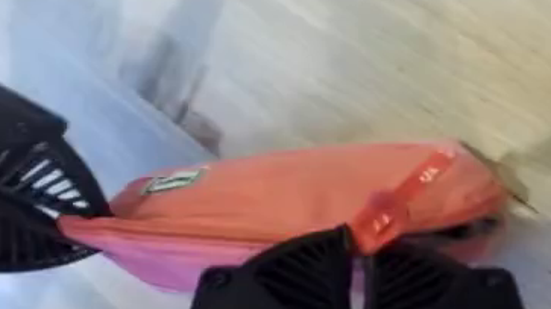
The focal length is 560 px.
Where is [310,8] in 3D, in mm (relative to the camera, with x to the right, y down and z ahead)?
(22, -90, 351)

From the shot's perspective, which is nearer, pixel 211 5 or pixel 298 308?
pixel 298 308

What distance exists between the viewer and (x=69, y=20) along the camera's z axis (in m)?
0.439

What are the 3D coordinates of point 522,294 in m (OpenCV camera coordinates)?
(0.135, 0.077, 0.286)

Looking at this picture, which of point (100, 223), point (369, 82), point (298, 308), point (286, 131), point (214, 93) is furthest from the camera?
point (214, 93)

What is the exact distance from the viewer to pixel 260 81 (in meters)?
0.365

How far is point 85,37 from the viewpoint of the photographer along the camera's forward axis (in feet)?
1.416

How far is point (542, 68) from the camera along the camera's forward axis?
0.287 meters

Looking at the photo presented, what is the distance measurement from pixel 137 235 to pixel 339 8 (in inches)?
7.03

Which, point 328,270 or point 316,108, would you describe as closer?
point 328,270

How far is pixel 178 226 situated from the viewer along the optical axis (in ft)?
0.889

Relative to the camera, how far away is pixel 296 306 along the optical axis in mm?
158

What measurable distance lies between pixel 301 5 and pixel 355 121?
0.269ft

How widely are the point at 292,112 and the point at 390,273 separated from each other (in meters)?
0.198

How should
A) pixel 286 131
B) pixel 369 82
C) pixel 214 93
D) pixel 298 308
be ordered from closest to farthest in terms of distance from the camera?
pixel 298 308 → pixel 369 82 → pixel 286 131 → pixel 214 93

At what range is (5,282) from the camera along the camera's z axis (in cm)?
46.2

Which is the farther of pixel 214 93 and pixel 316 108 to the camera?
pixel 214 93

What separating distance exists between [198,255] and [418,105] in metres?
0.154

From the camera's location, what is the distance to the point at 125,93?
16.31 inches

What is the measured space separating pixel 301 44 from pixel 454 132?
0.111 meters

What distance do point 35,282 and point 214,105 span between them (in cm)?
20.5

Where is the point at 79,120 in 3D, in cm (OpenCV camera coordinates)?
(-14.1, -2.4, 43.2)

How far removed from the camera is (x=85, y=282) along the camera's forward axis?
0.426 meters
